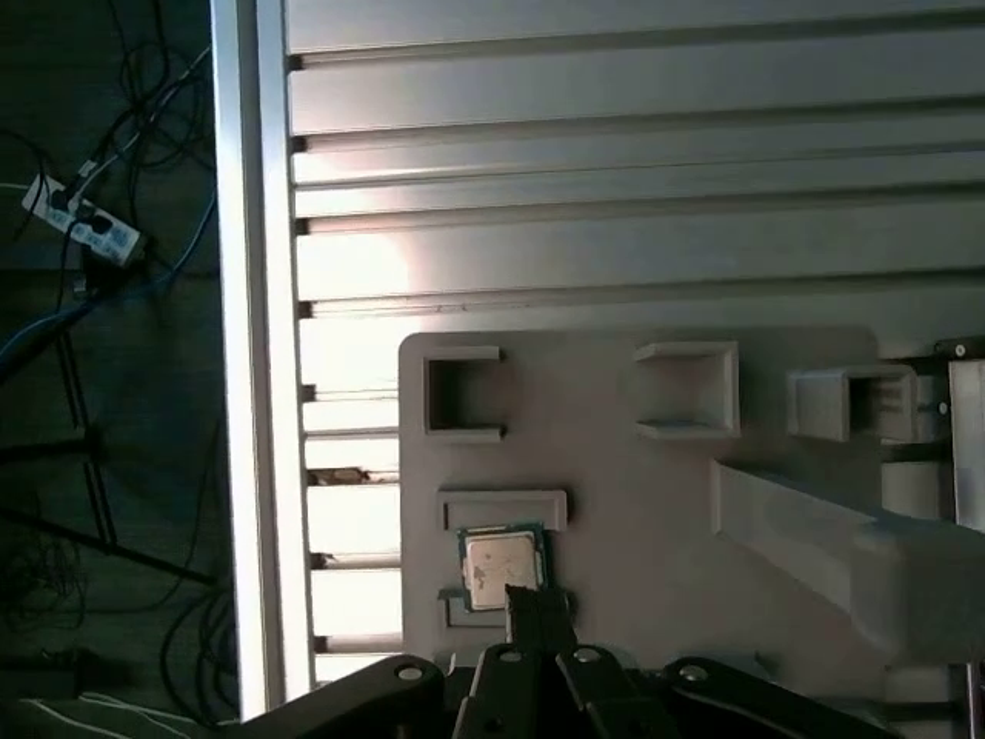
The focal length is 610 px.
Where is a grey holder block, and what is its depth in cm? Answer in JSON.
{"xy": [696, 373], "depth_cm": 27.4}
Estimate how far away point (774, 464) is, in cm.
27.5
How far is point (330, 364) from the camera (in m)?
0.289
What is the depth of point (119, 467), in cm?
114.2
